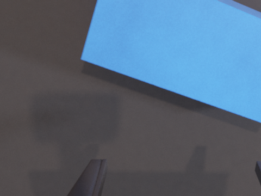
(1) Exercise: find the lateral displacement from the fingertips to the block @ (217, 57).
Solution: Right 1.8 cm.
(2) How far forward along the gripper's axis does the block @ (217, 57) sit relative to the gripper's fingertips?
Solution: 3.0 cm.
